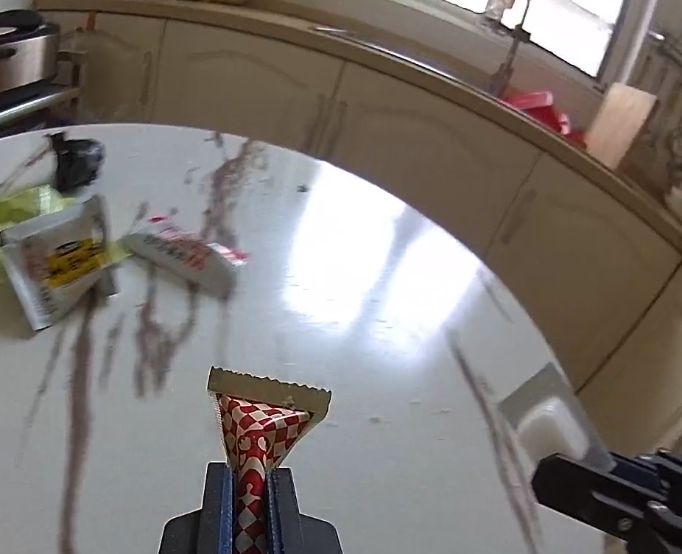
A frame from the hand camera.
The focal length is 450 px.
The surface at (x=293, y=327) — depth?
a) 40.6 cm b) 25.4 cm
b) 25.4 cm

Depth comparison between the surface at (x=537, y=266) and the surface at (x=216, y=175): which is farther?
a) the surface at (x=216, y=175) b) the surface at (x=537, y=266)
b) the surface at (x=537, y=266)

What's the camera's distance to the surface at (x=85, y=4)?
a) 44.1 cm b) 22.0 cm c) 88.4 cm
c) 88.4 cm

